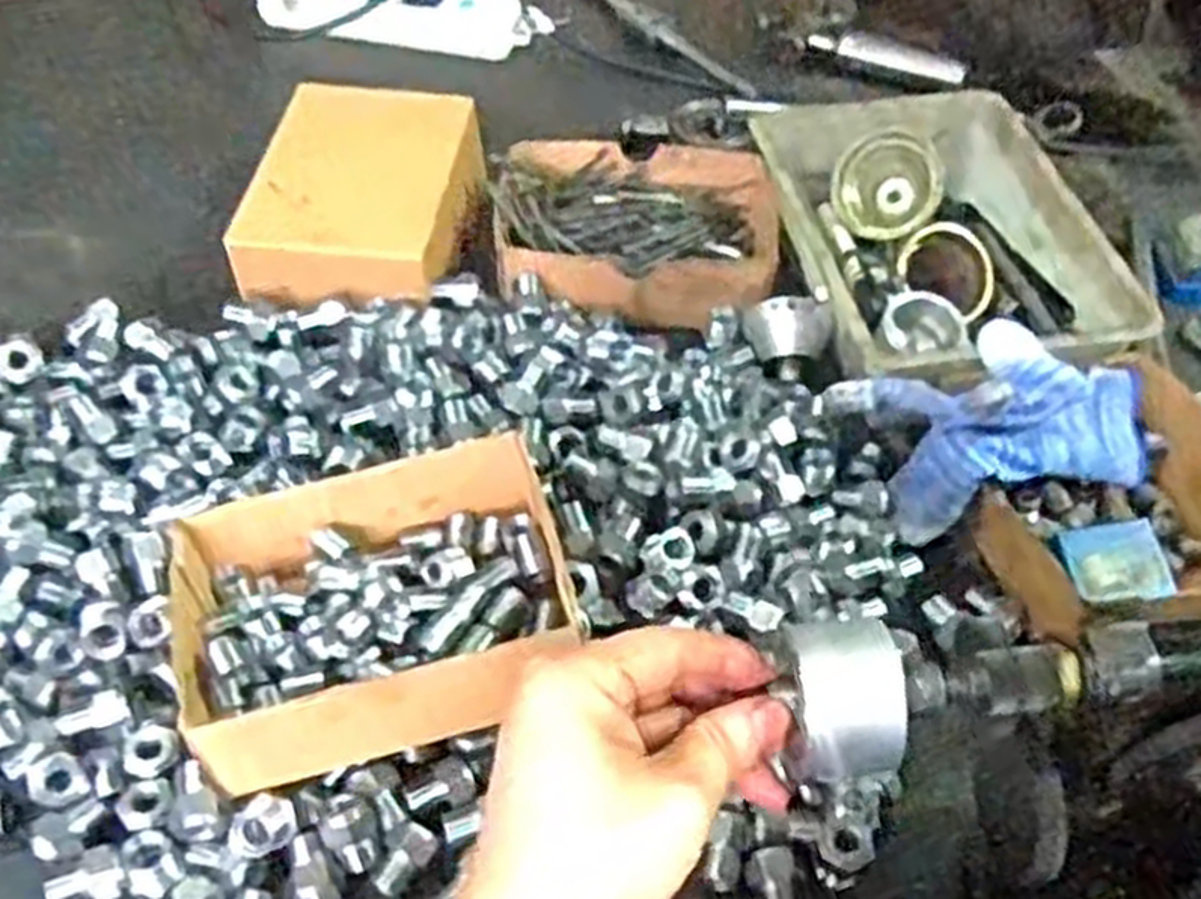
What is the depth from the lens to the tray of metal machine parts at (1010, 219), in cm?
71.7
